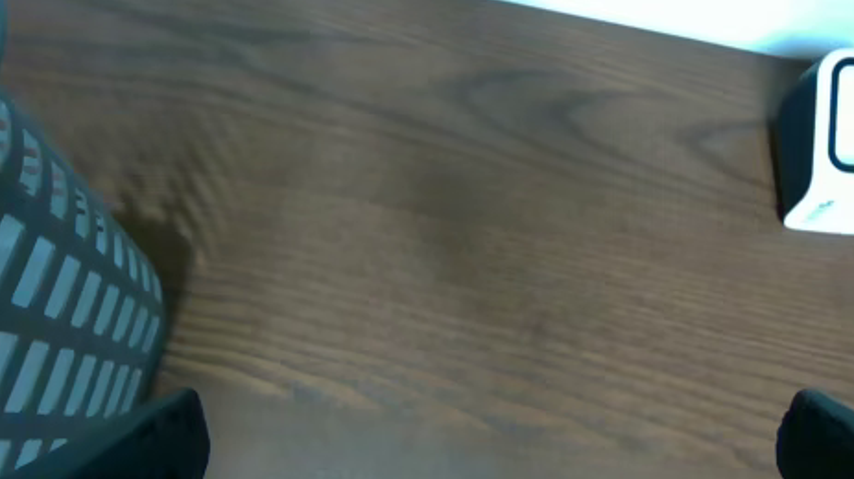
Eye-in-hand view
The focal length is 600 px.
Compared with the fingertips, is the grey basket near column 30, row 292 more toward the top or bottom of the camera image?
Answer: Top
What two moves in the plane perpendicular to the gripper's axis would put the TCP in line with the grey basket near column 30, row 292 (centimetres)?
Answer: 17 centimetres left; 5 centimetres down
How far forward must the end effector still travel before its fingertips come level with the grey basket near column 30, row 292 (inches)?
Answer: Approximately 5 inches
